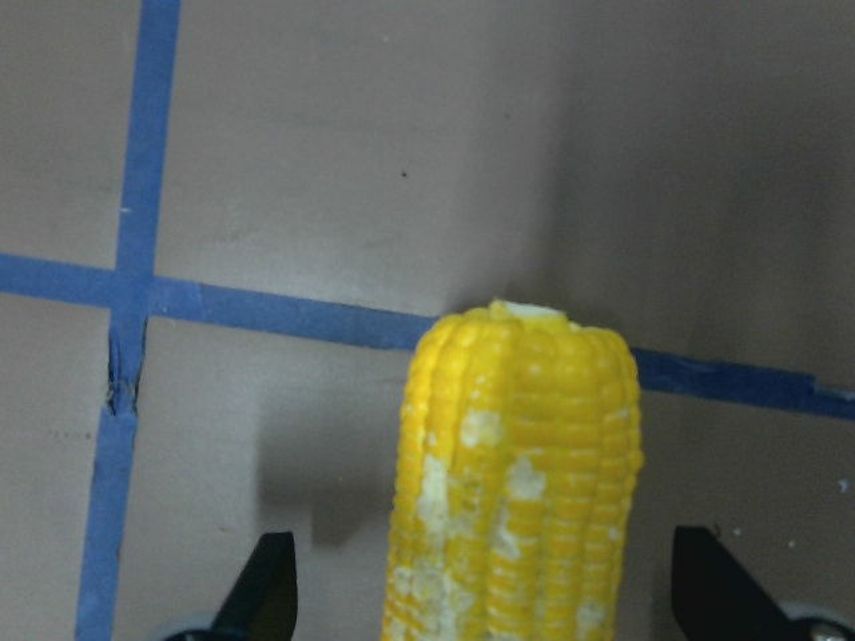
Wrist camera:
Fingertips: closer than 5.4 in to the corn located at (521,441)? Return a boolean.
true
